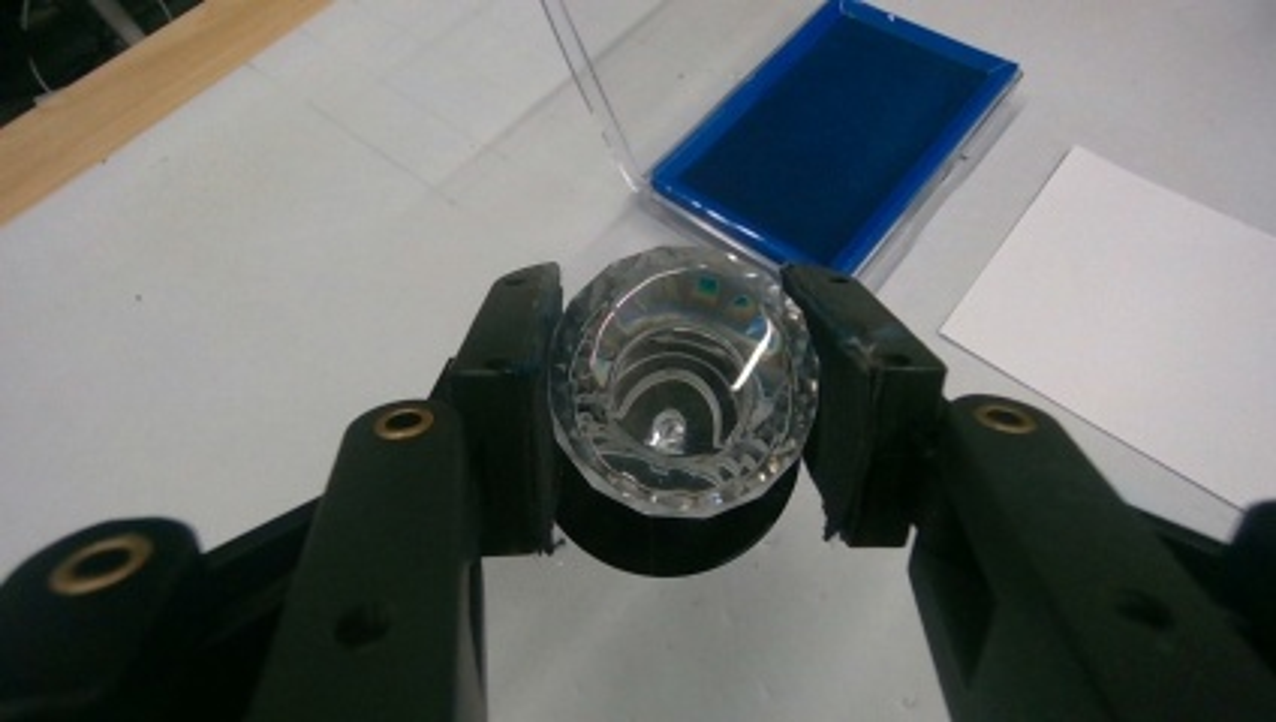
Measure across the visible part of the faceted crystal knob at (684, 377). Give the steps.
Actual size: about 4.0 cm
Edges: (684, 248), (684, 515)
Size in the image = 515 - 248 = 267 px
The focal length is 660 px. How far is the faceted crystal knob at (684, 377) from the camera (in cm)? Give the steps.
Distance from the camera = focal length * actual size / size in the image = 660 * 4.0 / 267 = 9.9 cm
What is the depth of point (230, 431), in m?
0.23
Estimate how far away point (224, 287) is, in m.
0.26
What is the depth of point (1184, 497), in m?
0.19
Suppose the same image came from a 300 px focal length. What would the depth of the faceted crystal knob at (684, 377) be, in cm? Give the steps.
Distance from the camera = focal length * actual size / size in the image = 300 * 4.0 / 267 = 4.5 cm
